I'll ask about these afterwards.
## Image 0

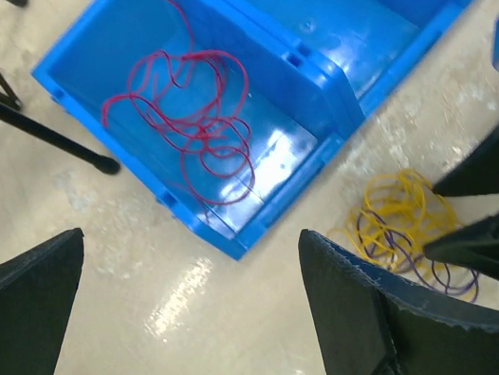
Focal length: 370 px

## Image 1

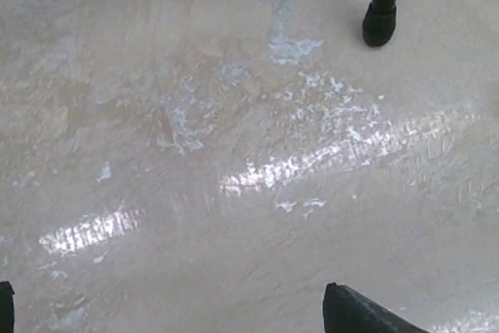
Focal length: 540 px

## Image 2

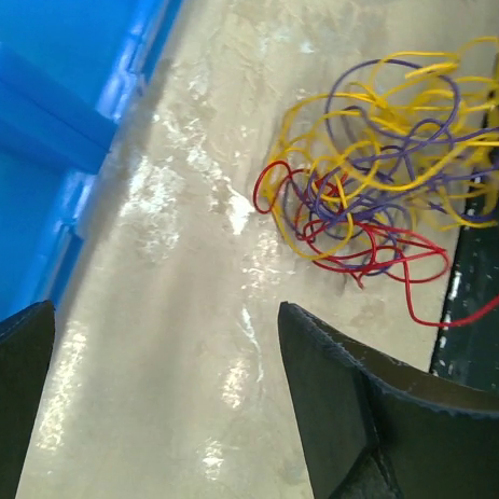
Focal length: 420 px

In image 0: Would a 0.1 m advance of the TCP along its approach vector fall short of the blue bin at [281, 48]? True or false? True
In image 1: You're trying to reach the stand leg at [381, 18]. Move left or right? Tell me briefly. Right for the stand leg at [381, 18].
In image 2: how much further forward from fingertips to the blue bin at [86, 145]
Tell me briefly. 0.075 m more.
